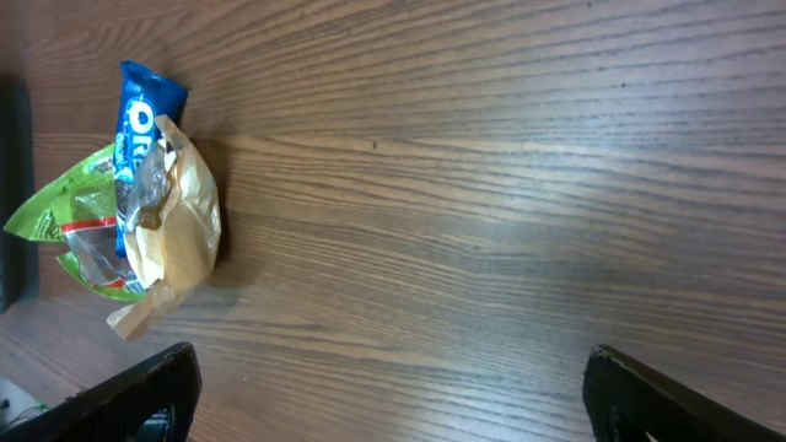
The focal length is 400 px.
Need the left-right offset of the blue packet at (154, 96) wrt the fingertips. Measure in m. Answer in JSON. Use signs: + is right. -> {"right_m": -0.231}
In 3D, how far are the fingertips from the green packet at (66, 215) in m? Answer in JSON. -> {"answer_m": 0.449}
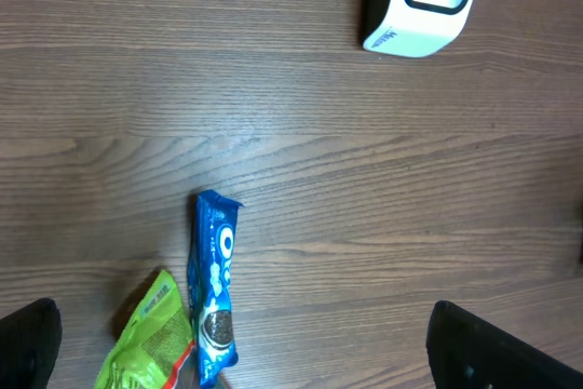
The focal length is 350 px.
Need the left-right offset of the blue packet at (215, 209) wrt the fingertips. Measure in m. Answer in JSON. Count right as positive. -> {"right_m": -0.023}
In 3D, how far are the fingertips from the green packet at (148, 363) in m? Answer in JSON. -> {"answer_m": 0.246}
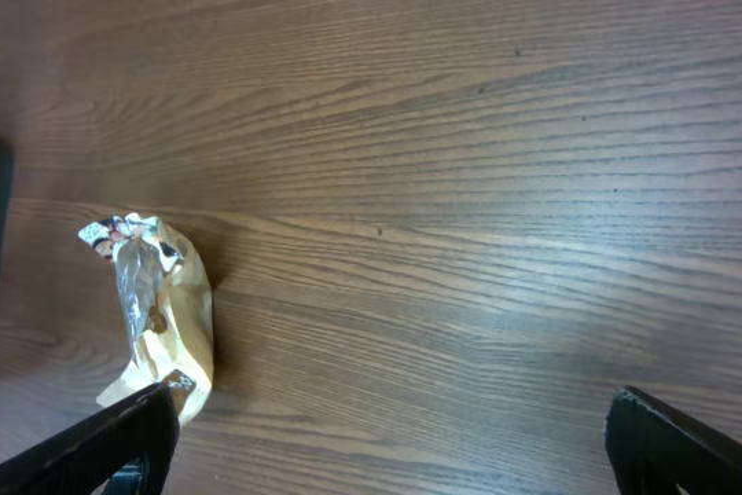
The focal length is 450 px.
Need the left-right offset of the tan packet at (165, 294) wrt the fingertips. Measure in m. Answer in JSON. Use signs: + is right. -> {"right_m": -0.187}
